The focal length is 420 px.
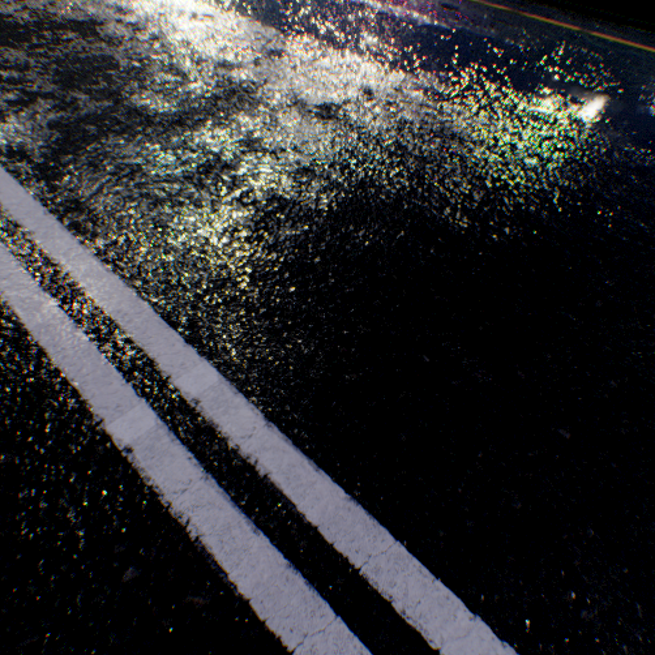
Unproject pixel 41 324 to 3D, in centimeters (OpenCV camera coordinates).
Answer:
(-111, -1, 171)

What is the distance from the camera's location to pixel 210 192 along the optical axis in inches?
92.8

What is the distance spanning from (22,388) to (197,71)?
3007mm

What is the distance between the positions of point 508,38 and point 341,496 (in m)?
5.27

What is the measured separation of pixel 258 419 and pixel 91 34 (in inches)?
168

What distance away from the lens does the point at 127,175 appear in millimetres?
2440

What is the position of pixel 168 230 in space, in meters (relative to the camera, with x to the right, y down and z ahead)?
(-0.77, -0.47, 2.13)

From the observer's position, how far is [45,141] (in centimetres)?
266

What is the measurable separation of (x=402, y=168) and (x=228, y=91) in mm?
1578

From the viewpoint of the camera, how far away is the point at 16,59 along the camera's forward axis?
11.4 feet

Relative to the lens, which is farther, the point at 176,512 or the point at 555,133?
the point at 555,133

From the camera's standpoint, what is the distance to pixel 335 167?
258 centimetres

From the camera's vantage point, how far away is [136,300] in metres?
1.81

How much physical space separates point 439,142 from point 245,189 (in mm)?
1392

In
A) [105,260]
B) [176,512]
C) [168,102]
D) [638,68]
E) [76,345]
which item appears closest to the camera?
[176,512]

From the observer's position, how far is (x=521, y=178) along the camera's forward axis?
258 centimetres

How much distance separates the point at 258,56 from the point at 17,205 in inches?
99.8

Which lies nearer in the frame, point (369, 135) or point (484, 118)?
point (369, 135)

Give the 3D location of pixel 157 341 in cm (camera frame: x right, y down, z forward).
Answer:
(-65, 6, 167)

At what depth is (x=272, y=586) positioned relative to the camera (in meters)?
1.12

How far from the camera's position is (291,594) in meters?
1.11

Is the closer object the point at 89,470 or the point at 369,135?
the point at 89,470

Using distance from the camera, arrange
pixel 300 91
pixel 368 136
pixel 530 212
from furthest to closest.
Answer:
pixel 300 91
pixel 368 136
pixel 530 212
